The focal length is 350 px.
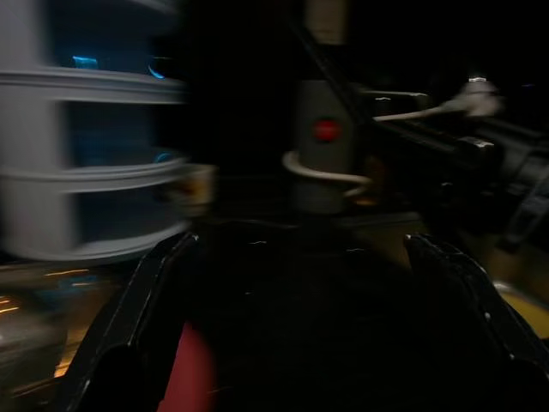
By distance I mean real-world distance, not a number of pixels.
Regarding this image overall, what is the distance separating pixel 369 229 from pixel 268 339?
0.424m

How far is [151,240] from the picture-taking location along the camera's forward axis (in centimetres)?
46.0

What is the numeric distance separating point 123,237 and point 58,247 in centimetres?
7.8

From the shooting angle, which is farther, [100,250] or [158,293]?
[100,250]

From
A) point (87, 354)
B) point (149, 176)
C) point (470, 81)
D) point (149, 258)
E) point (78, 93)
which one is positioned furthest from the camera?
point (470, 81)

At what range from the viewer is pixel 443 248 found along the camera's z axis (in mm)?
91

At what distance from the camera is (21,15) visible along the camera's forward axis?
0.339 metres

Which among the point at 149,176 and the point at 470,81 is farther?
the point at 470,81

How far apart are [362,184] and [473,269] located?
1.994ft

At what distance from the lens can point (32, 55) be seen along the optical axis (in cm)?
35.0

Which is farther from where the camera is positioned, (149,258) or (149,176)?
(149,176)

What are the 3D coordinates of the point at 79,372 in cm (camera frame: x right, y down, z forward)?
(-3.4, 3.0, 6.0)

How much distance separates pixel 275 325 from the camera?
32.4 centimetres

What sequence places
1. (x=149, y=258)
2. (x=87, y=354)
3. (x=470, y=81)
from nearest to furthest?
(x=87, y=354), (x=149, y=258), (x=470, y=81)

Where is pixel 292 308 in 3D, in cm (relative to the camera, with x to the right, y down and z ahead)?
(1.7, 11.0, 35.2)

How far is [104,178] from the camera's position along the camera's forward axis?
0.400 m

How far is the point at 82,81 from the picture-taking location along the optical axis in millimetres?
372

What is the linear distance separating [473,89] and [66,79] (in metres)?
0.616

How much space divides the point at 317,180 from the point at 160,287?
1.875 ft

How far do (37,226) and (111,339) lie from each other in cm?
40.7

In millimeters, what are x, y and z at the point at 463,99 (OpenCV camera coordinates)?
(323, -172, 600)

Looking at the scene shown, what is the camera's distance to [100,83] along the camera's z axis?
0.384 metres

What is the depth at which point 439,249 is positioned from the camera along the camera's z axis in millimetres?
92
